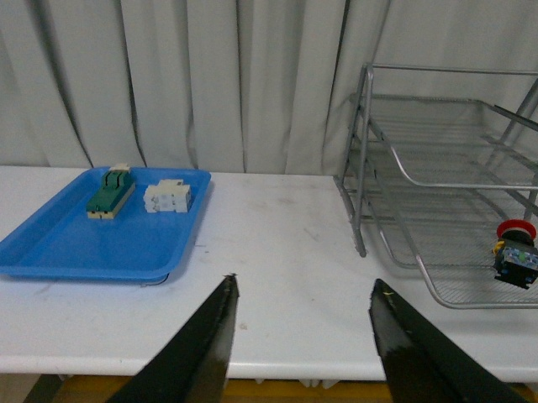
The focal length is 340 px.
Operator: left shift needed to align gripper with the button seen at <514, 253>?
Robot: no
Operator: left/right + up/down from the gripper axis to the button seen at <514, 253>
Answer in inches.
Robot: It's 10.0 inches right and 5.9 inches down in the gripper's frame.
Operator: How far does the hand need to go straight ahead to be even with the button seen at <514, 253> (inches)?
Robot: 8.0 inches ahead.
